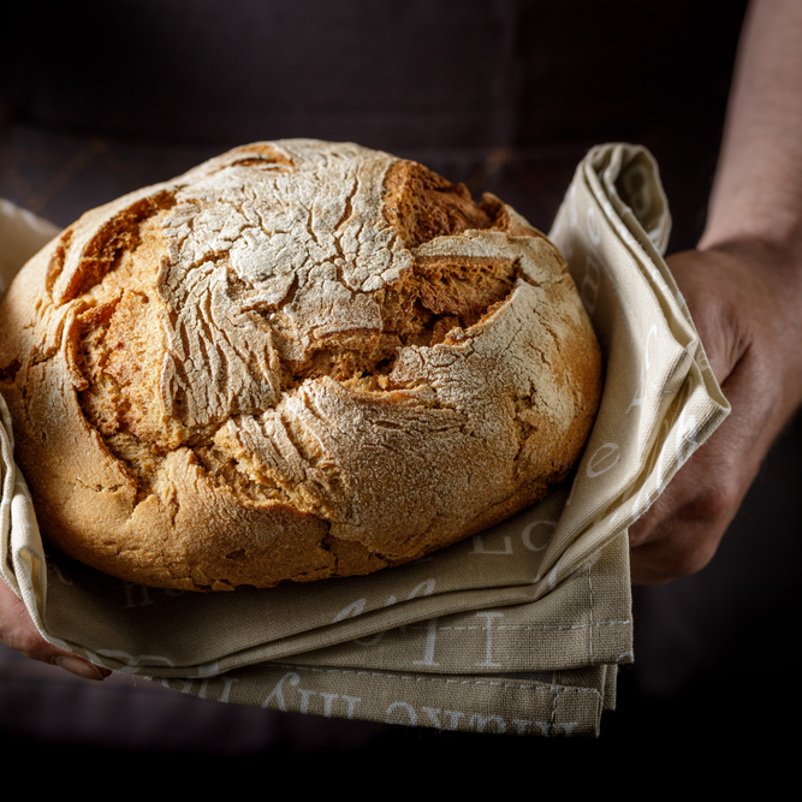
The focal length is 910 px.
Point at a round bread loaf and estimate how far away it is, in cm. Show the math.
Location: (289, 370)
Endpoints: (10, 399), (596, 342)
Span in the image = √((596 - 10)² + (399 - 342)²) = 589 px
True span ≈ 21.3 cm
Distance from the camera = focal length · true span / span in the image = 910 · 21.3 / 589 = 32.9 cm
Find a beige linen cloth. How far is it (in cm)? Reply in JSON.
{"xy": [437, 607], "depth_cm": 33.5}
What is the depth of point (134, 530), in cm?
32.1
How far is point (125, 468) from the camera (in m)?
0.324
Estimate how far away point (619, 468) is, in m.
0.332
